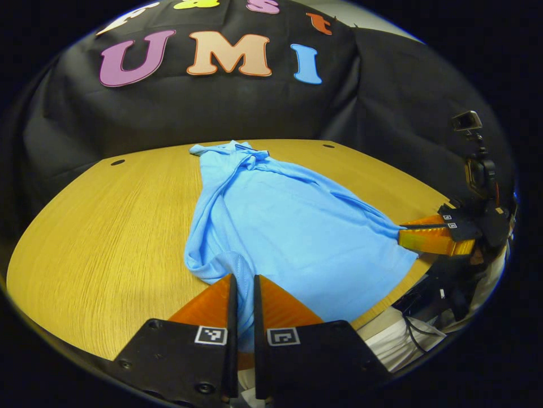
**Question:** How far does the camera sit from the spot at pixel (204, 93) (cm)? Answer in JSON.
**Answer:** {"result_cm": 51.1}

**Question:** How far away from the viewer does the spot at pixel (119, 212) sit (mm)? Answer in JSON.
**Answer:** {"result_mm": 200}

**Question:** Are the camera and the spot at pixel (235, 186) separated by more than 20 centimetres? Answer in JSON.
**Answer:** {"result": true}

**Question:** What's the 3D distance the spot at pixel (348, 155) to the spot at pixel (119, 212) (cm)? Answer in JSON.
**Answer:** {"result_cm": 67.0}

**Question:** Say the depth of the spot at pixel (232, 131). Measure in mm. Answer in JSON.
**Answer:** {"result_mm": 646}

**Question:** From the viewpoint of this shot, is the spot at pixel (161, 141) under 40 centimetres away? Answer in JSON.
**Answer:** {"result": false}

